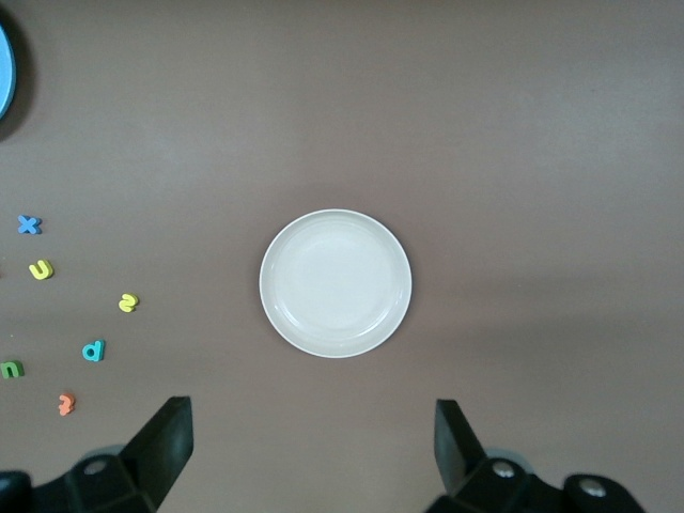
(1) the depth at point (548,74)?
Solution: Approximately 51.7 cm.
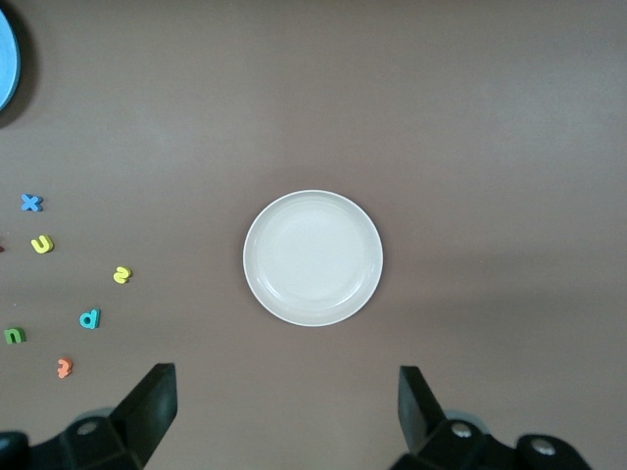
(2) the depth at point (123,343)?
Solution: Approximately 59.2 cm.
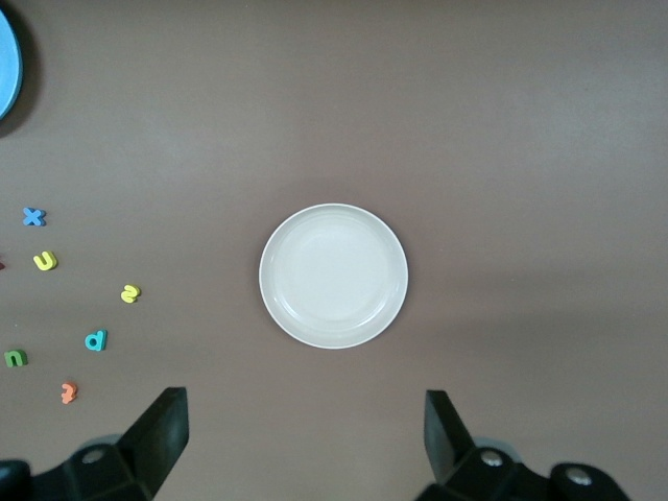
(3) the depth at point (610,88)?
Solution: Approximately 51.8 cm.
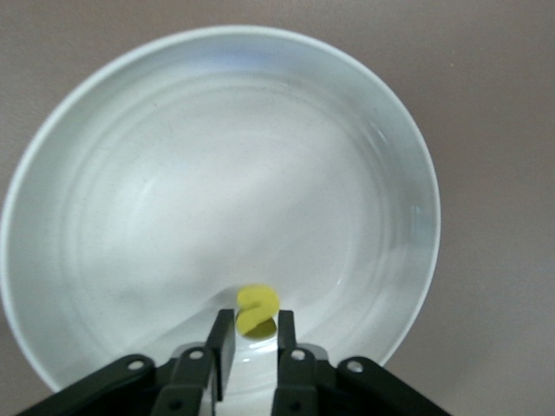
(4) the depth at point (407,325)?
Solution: Approximately 19.0 cm.
